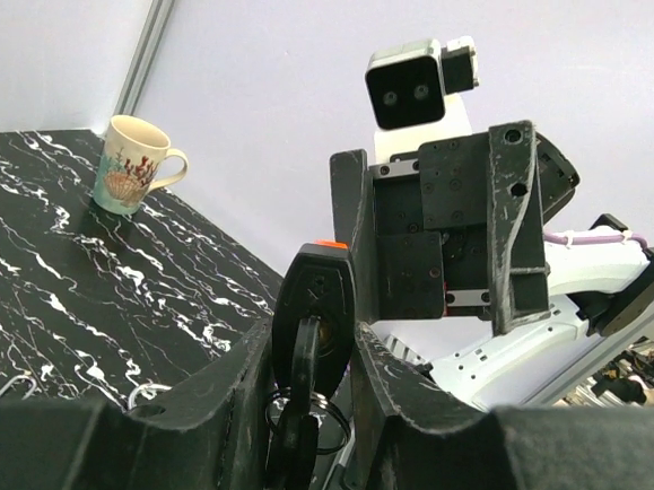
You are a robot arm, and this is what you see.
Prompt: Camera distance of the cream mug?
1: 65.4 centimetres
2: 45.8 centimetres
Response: 1

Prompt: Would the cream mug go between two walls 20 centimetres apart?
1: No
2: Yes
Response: 2

